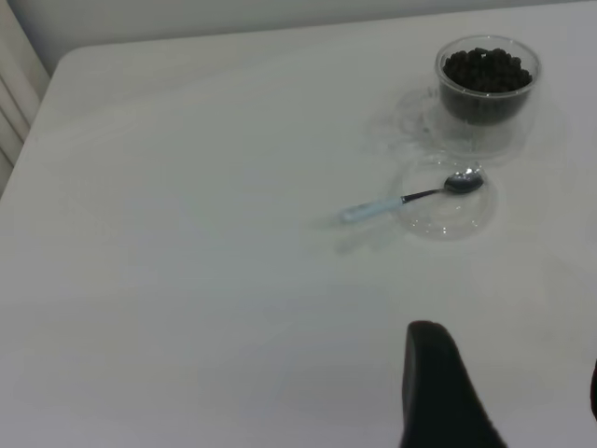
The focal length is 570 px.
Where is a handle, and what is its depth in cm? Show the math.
Pixel: (355, 214)
Edges: (340, 218), (402, 202)
Apparent span = √((402 − 340)² + (218 − 202)²) = 64 px
Actual span ≈ 5.6 cm
Depth = focal length × actual span ÷ apparent span = 570 × 5.6 ÷ 64 = 49.9 cm
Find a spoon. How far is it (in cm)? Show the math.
Pixel: (469, 181)
Edges: (343, 221), (481, 176)
Apparent span = √((481 − 343)² + (221 − 176)²) = 145 px
Actual span ≈ 12.9 cm
Depth = focal length × actual span ÷ apparent span = 570 × 12.9 ÷ 145 = 50.7 cm
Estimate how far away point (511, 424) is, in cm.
37.2
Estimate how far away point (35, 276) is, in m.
0.48
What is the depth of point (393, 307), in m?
0.43
